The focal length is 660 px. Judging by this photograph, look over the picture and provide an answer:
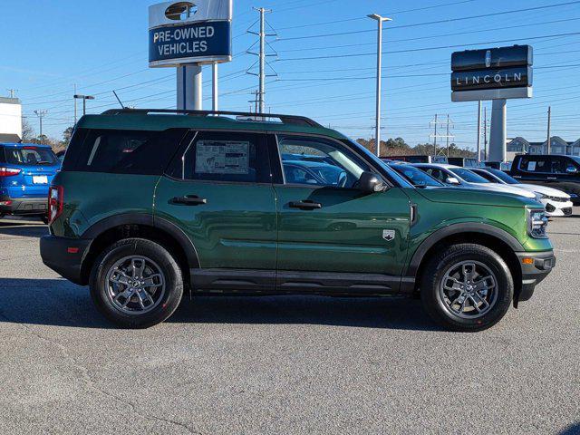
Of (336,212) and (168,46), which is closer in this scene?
(336,212)

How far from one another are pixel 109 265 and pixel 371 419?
3.01 m

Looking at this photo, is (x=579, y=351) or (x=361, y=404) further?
(x=579, y=351)

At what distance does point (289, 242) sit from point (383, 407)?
2074mm

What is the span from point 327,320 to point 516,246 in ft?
6.24

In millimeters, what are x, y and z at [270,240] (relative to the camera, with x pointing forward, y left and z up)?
(5941, 174, -207)

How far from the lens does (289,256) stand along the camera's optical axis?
19.5ft

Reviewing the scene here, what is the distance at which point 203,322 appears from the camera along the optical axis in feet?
20.9

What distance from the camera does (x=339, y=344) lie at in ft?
18.4

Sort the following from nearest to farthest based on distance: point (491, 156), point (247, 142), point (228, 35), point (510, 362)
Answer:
1. point (510, 362)
2. point (247, 142)
3. point (228, 35)
4. point (491, 156)

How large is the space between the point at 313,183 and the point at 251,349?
1.62 meters

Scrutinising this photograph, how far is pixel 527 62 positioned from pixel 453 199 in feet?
134

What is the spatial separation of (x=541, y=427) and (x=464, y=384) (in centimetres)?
79

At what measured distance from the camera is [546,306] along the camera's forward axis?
23.6 feet

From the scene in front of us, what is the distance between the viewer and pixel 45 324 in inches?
243

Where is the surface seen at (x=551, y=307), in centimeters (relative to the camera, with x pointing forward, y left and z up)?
(715, -281, -97)

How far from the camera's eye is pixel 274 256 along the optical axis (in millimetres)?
5941

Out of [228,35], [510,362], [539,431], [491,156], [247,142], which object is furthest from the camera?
[491,156]

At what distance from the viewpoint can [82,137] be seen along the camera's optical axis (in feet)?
20.2

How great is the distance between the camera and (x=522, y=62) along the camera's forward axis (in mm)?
43562

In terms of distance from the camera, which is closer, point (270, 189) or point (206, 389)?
point (206, 389)

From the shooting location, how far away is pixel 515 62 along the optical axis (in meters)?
43.9

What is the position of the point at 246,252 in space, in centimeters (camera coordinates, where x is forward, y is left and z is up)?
(596, 39, -31)
